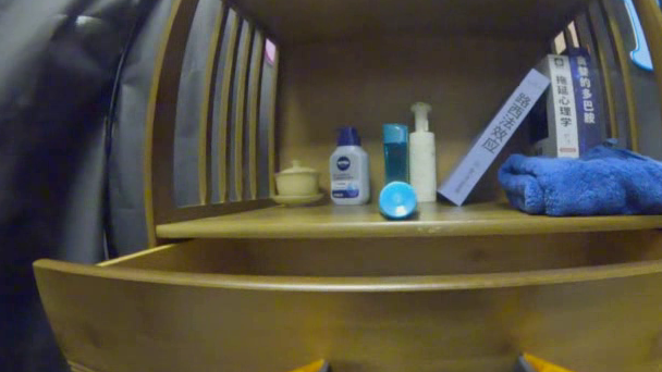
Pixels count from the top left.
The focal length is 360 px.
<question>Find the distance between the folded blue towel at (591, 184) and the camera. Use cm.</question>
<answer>roughly 24.7 centimetres</answer>
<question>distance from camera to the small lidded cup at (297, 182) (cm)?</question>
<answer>roughly 58.5 centimetres</answer>
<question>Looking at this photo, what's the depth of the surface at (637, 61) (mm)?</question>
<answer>roughly 549 millimetres</answer>
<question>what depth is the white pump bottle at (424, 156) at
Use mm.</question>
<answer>roughly 563 millimetres</answer>
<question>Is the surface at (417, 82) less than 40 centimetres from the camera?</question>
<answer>no</answer>
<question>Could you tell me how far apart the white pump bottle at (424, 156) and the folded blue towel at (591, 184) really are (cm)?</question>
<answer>roughly 32.8 centimetres</answer>
